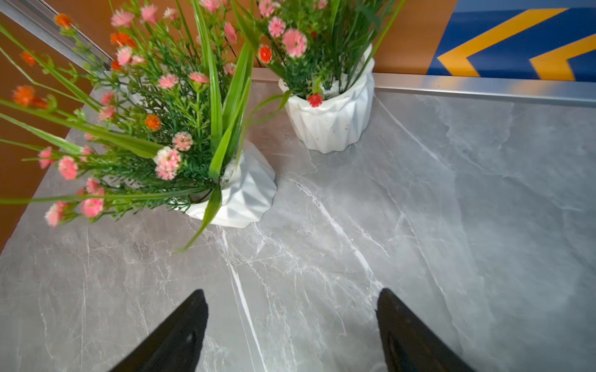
To touch the potted gypsophila located at (170, 157), the robot must shift its gripper 6.1 cm left, 5.2 cm up and 3.5 cm forward.
